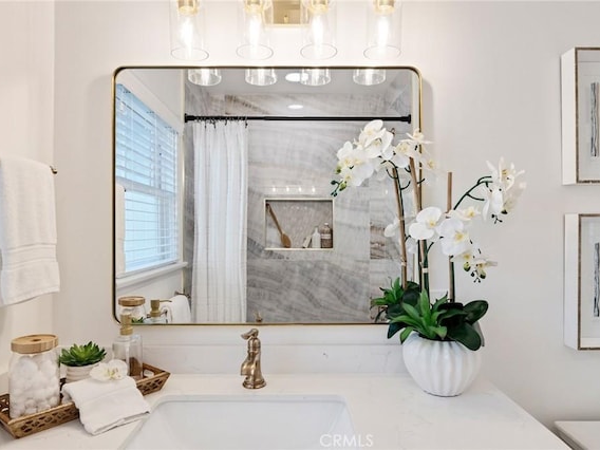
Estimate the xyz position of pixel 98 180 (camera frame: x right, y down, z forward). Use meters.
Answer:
(-0.64, -0.14, 1.33)

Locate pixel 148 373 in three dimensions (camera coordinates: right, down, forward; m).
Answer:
(-0.45, 0.44, 1.24)

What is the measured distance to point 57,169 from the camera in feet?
4.36

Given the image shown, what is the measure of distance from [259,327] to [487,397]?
696 mm

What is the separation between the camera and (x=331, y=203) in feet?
4.28

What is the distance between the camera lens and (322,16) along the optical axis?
1.24 meters

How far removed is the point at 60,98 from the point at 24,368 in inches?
32.9

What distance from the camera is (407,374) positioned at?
131 centimetres

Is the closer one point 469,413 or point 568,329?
point 469,413

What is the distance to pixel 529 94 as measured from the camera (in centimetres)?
133

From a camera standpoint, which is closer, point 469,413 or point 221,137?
point 469,413

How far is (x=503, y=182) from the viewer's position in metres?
1.09

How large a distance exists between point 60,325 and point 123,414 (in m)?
0.49

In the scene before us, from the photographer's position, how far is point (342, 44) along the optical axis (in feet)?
4.39

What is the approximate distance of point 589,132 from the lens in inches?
51.1

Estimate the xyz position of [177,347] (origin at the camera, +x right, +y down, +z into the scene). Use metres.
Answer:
(-0.39, 0.39, 1.33)

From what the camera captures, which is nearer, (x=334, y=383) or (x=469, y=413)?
(x=469, y=413)

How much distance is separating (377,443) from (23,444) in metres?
0.77

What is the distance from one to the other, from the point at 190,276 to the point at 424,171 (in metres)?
0.81

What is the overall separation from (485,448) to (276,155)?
96 centimetres

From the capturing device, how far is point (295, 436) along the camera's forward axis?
45.1 inches
